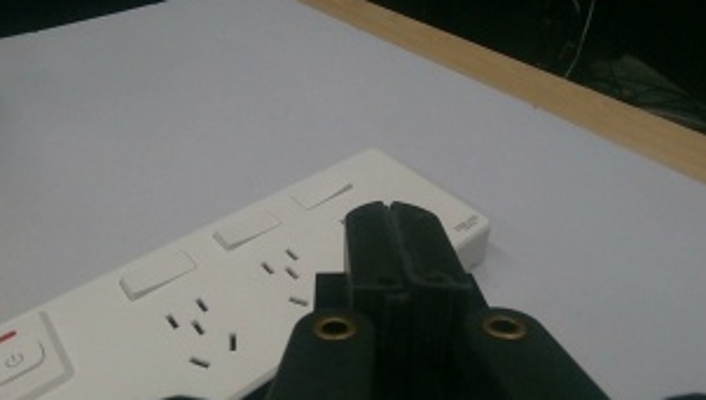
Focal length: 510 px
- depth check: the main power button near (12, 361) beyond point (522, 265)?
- No
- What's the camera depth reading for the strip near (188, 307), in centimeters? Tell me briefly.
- It's about 20.0 cm away.
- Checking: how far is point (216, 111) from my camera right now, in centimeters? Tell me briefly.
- Point (216, 111) sits about 37.4 cm away.
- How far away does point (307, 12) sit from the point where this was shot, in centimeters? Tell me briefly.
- The depth is 55.0 cm.
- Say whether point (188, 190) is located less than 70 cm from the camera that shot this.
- Yes
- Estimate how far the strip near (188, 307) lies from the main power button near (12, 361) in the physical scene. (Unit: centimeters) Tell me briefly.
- Close to 6.3 cm.
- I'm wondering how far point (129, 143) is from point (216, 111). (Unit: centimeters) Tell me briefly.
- Estimated: 6.8 cm.
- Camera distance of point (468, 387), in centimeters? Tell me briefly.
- That's 6.6 cm.
